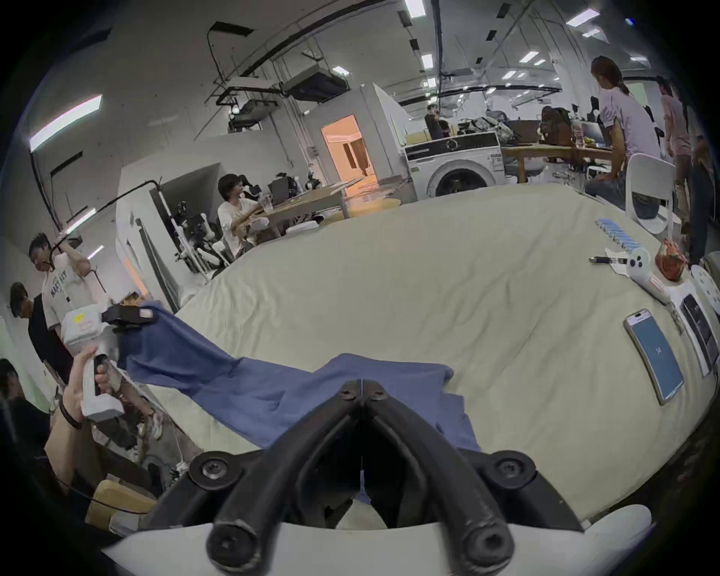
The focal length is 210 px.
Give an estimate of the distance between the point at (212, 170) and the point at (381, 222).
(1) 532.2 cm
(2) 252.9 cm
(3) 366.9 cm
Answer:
(1)
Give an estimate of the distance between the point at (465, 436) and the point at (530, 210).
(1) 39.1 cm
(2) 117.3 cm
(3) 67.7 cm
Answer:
(3)
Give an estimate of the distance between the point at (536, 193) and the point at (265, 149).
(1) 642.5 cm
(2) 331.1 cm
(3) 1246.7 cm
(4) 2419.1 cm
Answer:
(1)
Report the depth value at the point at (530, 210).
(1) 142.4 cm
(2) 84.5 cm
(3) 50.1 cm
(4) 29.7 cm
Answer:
(3)
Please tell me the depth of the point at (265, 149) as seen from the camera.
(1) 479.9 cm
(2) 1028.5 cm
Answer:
(1)
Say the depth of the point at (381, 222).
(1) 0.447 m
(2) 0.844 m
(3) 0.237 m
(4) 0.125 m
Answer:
(2)
